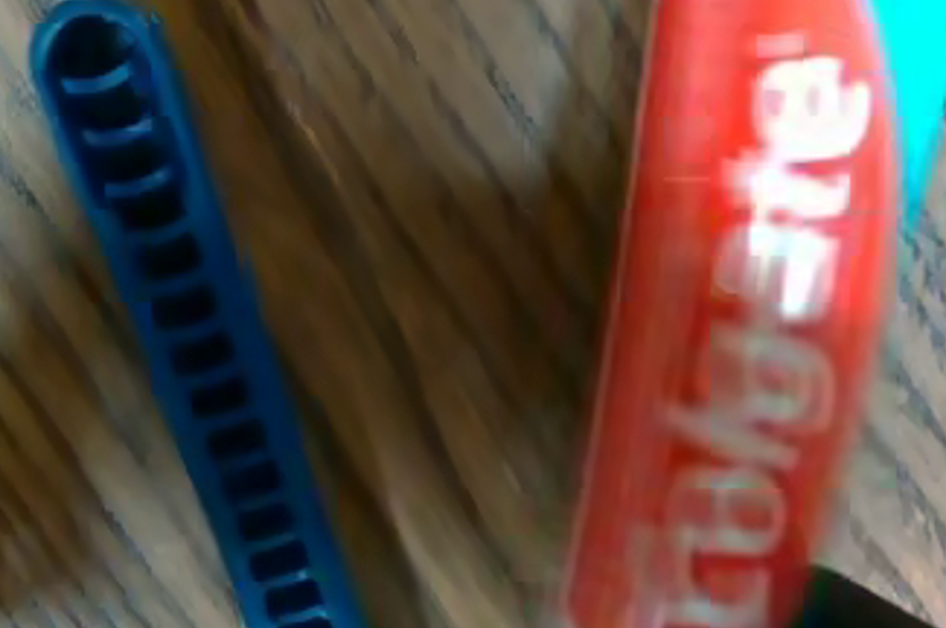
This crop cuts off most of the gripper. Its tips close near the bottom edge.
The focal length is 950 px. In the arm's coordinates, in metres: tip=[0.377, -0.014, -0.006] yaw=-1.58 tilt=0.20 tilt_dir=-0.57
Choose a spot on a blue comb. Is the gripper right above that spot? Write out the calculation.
Blue comb: at (208, 428)
Where the gripper would land: (331, 603)
Offset right in the picture ≈ -0.011 m
Offset up in the picture ≈ 0.022 m
Picture right, in the arm's axes = (cos(yaw), sin(yaw)) = (cos(-1.58), sin(-1.58)) = (-0.009, -1.000)
Picture up, in the arm's axes = (-sin(yaw), cos(yaw)) = (1.000, -0.009)
Move = offset right × picture right + offset up × picture up = -0.011 × (-0.009, -1.000) + 0.022 × (1.000, -0.009) = (0.022, 0.011) m
Goal = tip + move = (0.377, -0.014) + (0.022, 0.011) = (0.399, -0.003) m
Length of the move = √(0.022² + 0.011²) = 0.025 m
Lined up (within 0.02 m)? 0.025 ≥ 0.02, so no
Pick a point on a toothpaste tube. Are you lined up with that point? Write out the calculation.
Toothpaste tube: at (761, 298)
Where the gripper would land: (331, 603)
Offset right in the picture ≈ 0.034 m
Offset up in the picture ≈ 0.035 m
Picture right, in the arm's axes = (cos(yaw), sin(yaw)) = (cos(-1.58), sin(-1.58)) = (-0.009, -1.000)
Picture up, in the arm's axes = (-sin(yaw), cos(yaw)) = (1.000, -0.009)
Move = offset right × picture right + offset up × picture up = 0.034 × (-0.009, -1.000) + 0.035 × (1.000, -0.009) = (0.035, -0.034) m
Goal = tip + move = (0.377, -0.014) + (0.035, -0.034) = (0.412, -0.048) m
Length of the move = √(0.035² + (-0.034)²) = 0.049 m
Lined up (within 0.02 m)? 0.049 ≥ 0.02, so no
